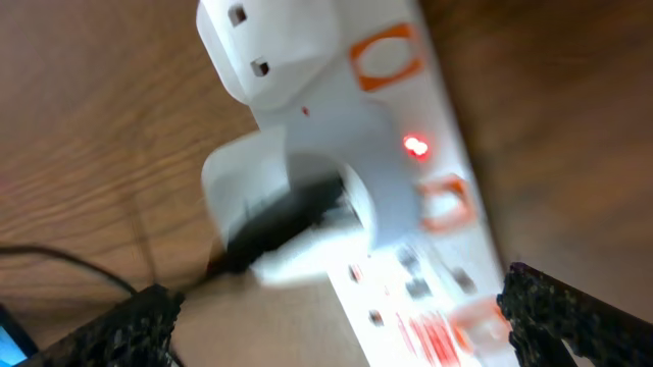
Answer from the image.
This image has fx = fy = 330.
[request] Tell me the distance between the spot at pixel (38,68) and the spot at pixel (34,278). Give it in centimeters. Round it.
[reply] 18
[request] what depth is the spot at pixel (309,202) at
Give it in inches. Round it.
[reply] 3
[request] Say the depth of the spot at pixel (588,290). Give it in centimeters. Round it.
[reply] 14
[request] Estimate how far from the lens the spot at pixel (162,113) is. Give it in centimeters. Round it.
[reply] 17
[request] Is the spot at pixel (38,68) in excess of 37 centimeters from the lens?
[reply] Nope.
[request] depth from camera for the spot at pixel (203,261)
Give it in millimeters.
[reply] 198
